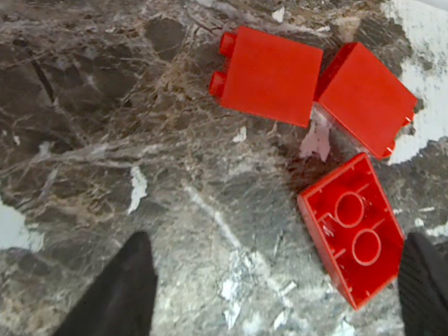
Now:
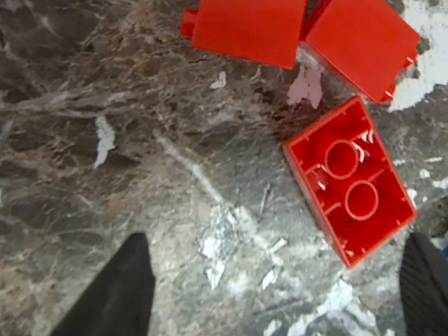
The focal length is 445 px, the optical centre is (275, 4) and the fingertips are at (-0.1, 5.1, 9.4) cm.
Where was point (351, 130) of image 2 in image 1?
[358, 183]
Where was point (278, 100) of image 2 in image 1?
[292, 154]
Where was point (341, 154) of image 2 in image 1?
[349, 204]
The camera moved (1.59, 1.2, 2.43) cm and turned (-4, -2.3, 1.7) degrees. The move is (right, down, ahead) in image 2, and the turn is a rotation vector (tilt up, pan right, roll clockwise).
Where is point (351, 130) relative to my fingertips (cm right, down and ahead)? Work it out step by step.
In image 1: (358, 183)
Lens distortion: small
Corrected for the turn = (358, 183) rotated by (4, 2.3, -1.7) degrees = (379, 146)
Parallax in x = 379 − 351 = 28 px
Pixels from centre = 379 − 275 = 104 px
Depth = (focal length × move right − pixels from centre × move ahead) ÷ parallax = (445 × 1.59 − 104 × 2.43) ÷ 28 = (707.55 − 252.72) ÷ 28 = 454.83 ÷ 28 = 16.2 cm
Right of the camera ≈ 2.8 cm
Down from the camera ≈ 4.3 cm
From the fingertips = (right, down, depth) − fingertips = (2.8, 4.3, 16.2) − (-0.1, 5.1, 9.4) = (2.9, -0.8, 6.8) cm
Would the fingertips close on that exact spot? no
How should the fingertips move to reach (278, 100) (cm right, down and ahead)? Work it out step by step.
In image 1: (292, 154)
Lens distortion: small
Corrected for the turn = (292, 154) rotated by (4, 2.3, -1.7) degrees = (313, 120)
Parallax in x = 313 − 278 = 35 px
Pixels from centre = 313 − 275 = 38 px
Depth = (focal length × move right − pixels from centre × move ahead) ÷ parallax = (445 × 1.59 − 38 × 2.43) ÷ 35 = (707.55 − 92.34) ÷ 35 = 615.21 ÷ 35 = 17.6 cm
Right of the camera ≈ 0.1 cm
Down from the camera ≈ 3.6 cm
From the fingertips = (right, down, depth) − fingertips = (0.1, 3.6, 17.6) − (-0.1, 5.1, 9.4) = (0.2, -1.5, 8.2) cm
Would the fingertips close on that exact spot? no
